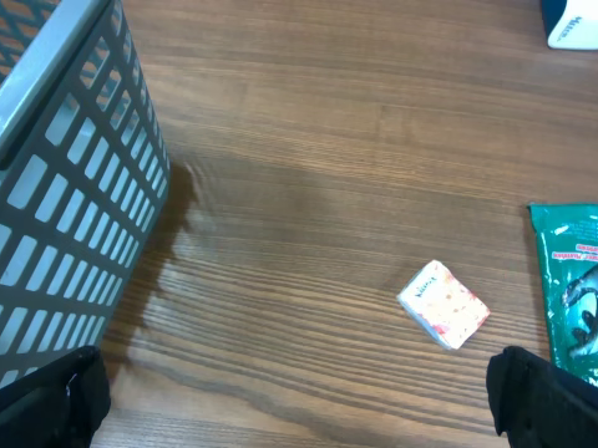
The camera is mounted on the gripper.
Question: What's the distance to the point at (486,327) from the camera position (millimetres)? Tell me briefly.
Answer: 414 millimeters, roughly.

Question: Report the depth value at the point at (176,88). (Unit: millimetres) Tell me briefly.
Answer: It's roughly 490 millimeters from the lens.

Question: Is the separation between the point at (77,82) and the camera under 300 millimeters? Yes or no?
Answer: yes

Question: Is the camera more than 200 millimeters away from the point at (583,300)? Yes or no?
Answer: yes

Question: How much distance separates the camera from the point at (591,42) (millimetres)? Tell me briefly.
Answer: About 511 millimeters.

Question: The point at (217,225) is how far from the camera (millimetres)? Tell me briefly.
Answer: It's about 440 millimeters away.

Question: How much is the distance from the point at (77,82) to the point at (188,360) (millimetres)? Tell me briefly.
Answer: roughly 286 millimeters

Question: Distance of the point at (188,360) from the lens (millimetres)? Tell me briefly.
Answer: 398 millimeters or so.

